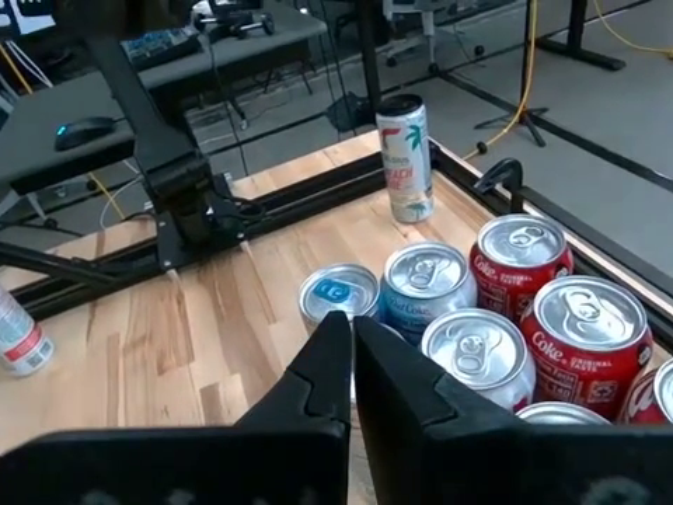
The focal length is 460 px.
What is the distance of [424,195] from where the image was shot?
0.592 metres

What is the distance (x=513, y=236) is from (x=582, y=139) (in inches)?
90.16

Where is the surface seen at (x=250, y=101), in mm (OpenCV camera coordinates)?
(-657, -1147, 3422)

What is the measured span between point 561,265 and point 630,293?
42 millimetres

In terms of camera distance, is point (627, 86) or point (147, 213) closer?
point (147, 213)

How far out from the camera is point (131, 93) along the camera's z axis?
1.747 ft

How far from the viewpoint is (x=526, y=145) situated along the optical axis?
7.576 ft

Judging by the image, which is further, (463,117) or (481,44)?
(481,44)

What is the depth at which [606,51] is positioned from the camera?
295.9cm

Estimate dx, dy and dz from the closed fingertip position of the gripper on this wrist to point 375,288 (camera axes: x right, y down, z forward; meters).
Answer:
(0.018, 0.004, 0.173)

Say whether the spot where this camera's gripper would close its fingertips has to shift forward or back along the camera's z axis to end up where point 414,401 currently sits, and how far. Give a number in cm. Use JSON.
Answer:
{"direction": "back", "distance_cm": 4.4}

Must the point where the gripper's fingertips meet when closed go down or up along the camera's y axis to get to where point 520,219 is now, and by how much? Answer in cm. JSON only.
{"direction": "up", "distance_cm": 4.1}

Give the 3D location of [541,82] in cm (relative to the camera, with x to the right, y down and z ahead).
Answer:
(125.1, -104.0, 280.5)

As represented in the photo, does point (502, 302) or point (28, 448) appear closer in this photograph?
point (28, 448)

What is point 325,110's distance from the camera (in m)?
3.033

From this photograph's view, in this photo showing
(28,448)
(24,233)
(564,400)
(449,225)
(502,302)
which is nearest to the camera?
(28,448)

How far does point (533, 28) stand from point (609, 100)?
63.2 cm

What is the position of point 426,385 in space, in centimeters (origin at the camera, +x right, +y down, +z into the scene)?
(1.4, 2.0, 7.0)

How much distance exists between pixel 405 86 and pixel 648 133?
150.0 cm

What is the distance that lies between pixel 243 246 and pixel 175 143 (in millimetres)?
167

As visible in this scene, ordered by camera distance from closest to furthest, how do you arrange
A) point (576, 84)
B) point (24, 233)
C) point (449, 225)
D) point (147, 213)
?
point (449, 225), point (147, 213), point (24, 233), point (576, 84)

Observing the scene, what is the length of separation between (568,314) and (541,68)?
125.74 inches

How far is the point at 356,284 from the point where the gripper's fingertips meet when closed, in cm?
17.8

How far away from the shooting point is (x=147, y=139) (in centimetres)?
54.6

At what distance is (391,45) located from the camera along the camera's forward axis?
3.345 metres

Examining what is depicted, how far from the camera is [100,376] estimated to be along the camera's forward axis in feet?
1.657

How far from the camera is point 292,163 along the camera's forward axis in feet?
2.642
